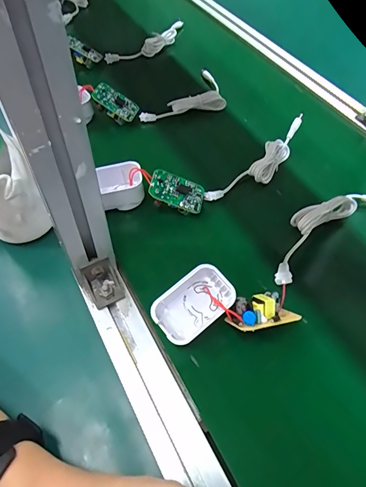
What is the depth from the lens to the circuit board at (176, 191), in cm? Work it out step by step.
Edges: (150, 182), (203, 203)
Actual size across the view: about 6.3 cm
Size in the image = sqrt((203 - 150)^2 + (203 - 182)^2) = 57 px
Focal length: about 360 px
Distance = focal length * actual size / size in the image = 360 * 6.3 / 57 = 39.8 cm
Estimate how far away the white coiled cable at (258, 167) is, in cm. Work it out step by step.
Edges: (203, 199), (302, 116)
Actual size across the view: about 16.1 cm
Size in the image = sqrt((302 - 203)^2 + (199 - 116)^2) = 129 px
Distance = focal length * actual size / size in the image = 360 * 16.1 / 129 = 44.9 cm
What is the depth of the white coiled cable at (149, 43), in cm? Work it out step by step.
Edges: (104, 60), (183, 25)
Actual size across the view: about 15.4 cm
Size in the image = sqrt((183 - 104)^2 + (60 - 25)^2) = 86 px
Distance = focal length * actual size / size in the image = 360 * 15.4 / 86 = 64.5 cm
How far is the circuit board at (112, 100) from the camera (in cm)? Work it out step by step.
Edges: (94, 89), (134, 118)
Actual size across the view: about 7.0 cm
Size in the image = sqrt((134 - 94)^2 + (118 - 89)^2) = 49 px
Distance = focal length * actual size / size in the image = 360 * 7.0 / 49 = 51.4 cm
